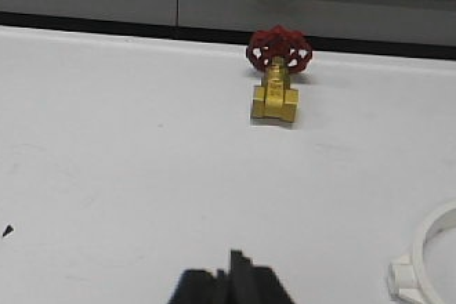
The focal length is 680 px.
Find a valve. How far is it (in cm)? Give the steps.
Position in the image: (277, 50)
Edges: (262, 116), (285, 29)
Size in pixels = √((285 − 262)² + (116 − 29)²) = 90 px
Actual size ≈ 7.1 cm
Distance = focal length × actual size ÷ size in pixels = 680 × 7.1 ÷ 90 = 53.6 cm
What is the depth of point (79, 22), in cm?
59.3
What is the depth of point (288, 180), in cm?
47.1
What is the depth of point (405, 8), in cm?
55.9
